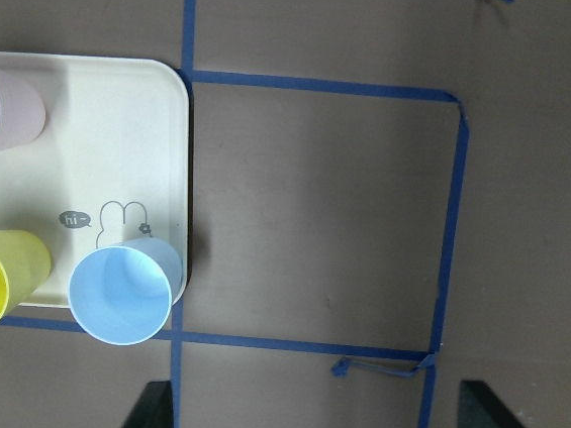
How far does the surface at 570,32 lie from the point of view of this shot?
391 millimeters
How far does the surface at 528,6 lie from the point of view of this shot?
389 millimeters
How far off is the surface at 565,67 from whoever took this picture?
396 millimeters
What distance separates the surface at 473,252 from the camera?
422 millimeters
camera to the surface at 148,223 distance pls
422 millimeters
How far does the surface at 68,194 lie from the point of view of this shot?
419 millimeters
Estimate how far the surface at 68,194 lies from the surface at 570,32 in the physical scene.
452 millimeters
